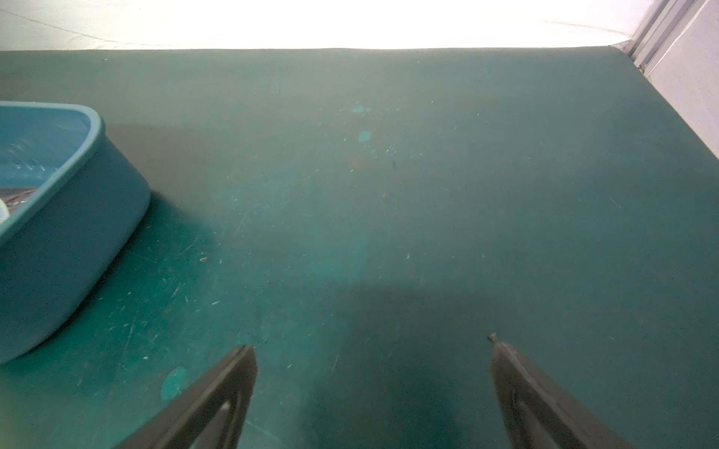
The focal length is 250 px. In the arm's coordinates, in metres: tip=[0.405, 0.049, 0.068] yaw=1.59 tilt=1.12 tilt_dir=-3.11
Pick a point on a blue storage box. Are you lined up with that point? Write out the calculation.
Blue storage box: at (76, 194)
Spot straight below the gripper: (370, 385)
Error right in the picture ~ -0.183 m
Error up in the picture ~ 0.090 m
Picture right, in the arm's axes = (cos(yaw), sin(yaw)) = (cos(1.59), sin(1.59)) = (-0.019, 1.000)
Picture up, in the arm's axes = (-sin(yaw), cos(yaw)) = (-1.000, -0.019)
Move = error right * picture right + error up * picture up = -0.183 * (-0.019, 1.000) + 0.090 * (-1.000, -0.019) = (-0.087, -0.185) m
Target = tip + move = (0.405, 0.049) + (-0.087, -0.185) = (0.318, -0.136) m
Length of the move = sqrt((-0.087)**2 + (-0.185)**2) = 0.204 m
Lined up (within 0.02 m)? 0.204 >= 0.02, so no
